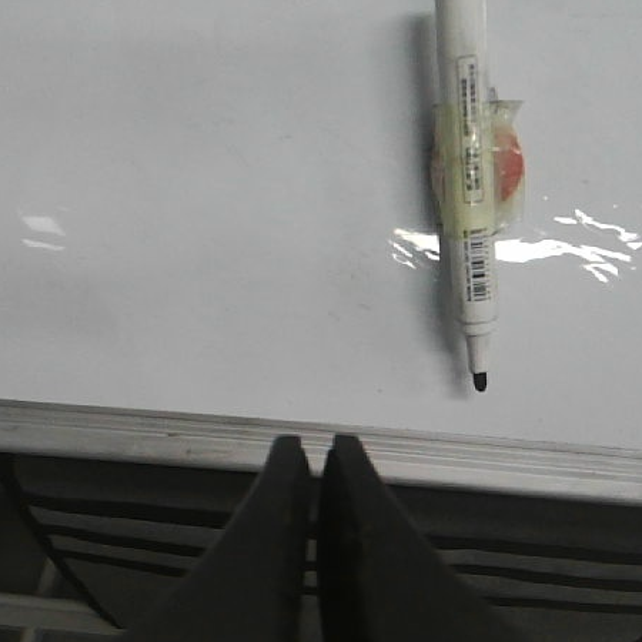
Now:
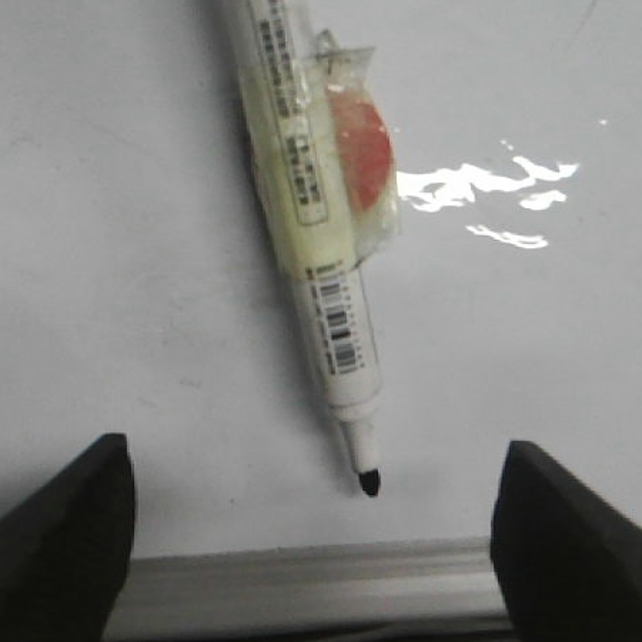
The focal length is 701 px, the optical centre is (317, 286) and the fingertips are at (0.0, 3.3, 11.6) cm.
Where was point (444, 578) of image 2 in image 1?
[521, 465]
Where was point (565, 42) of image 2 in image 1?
out of view
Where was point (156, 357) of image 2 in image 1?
[345, 285]
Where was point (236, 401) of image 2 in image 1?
[392, 322]
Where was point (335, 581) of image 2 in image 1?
[443, 455]
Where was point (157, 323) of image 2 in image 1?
[350, 263]
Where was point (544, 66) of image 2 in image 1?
[629, 124]
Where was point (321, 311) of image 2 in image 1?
[469, 258]
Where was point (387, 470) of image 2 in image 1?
[491, 378]
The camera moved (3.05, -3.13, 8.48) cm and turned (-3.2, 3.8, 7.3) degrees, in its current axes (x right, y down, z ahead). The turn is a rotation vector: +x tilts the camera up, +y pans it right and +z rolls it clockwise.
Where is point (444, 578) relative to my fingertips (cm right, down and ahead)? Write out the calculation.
Same point in image 1: (521, 465)
Lens distortion: small
Corrected for the turn = (521, 465) rotated by (3.2, -3.8, -7.3) degrees = (487, 398)
Shift in y = 398 - 578 = -180 px
Pixels from centre = 398 - 286 = 112 px
Depth = (focal length · move down - pixels from centre · move ahead) / shift = (701 · (-3.13) - 112 · 8.48) / (-180) = (-2194.13 - 949.76) / (-180) = -3143.89 / (-180) = 17.5 cm
Right of the camera = (x - centre x) · depth / focal length = (444 - 317) · 17.5 / 701 = 3.2 cm
Down from the camera = (y - centre y) · depth / focal length = (578 - 286) · 17.5 / 701 = 7.3 cm
Offset = (right, down, depth) - fingertips = (3.2, 7.3, 17.5) - (0.0, 3.3, 11.6) = (3.2, 4.0, 5.9) cm
Is that point where the fingertips would close? no
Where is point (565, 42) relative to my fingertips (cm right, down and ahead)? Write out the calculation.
Same point in image 1: out of view, so can't triangulate
Depth ≈ 15.3 cm
Right of the camera = (x - centre x) · depth / focal length = (565 - 317) · 15.3 / 701 = 5.4 cm
Down from the camera = (y - centre y) · depth / focal length = (42 - 286) · 15.3 / 701 = -5.3 cm
Offset = (right, down, depth) - fingertips = (5.4, -5.3, 15.3) - (0.0, 3.3, 11.6) = (5.4, -8.6, 3.7) cm
Is that point where the fingertips would close? no
